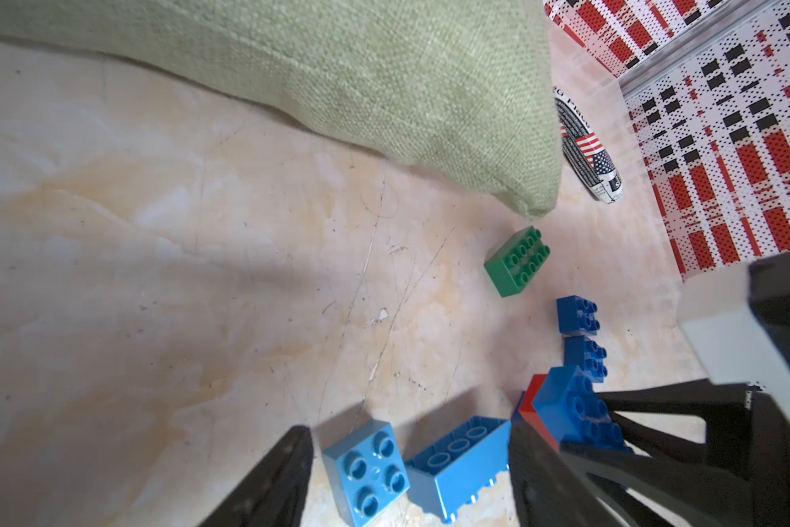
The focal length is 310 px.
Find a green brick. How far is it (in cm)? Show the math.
Location: (512, 265)
Endpoints: (503, 245), (533, 276)
Size in pixels = sqrt((533 - 503)**2 + (276 - 245)**2) = 43 px
Actual size ~ 3.5 cm
Depth = focal length * actual size / size in pixels = 310 * 3.5 / 43 = 25.2 cm
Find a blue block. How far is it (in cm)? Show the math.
Location: (457, 467)
Endpoints: (416, 504), (508, 420)
Size in pixels = sqrt((508 - 416)**2 + (504 - 420)**2) = 125 px
Actual size ~ 6.7 cm
Depth = focal length * actual size / size in pixels = 310 * 6.7 / 125 = 16.6 cm
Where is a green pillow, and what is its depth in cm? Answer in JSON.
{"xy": [418, 76], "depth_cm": 11.4}
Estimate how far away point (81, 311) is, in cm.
11.9
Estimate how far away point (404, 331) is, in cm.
19.9
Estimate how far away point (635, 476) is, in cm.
13.8
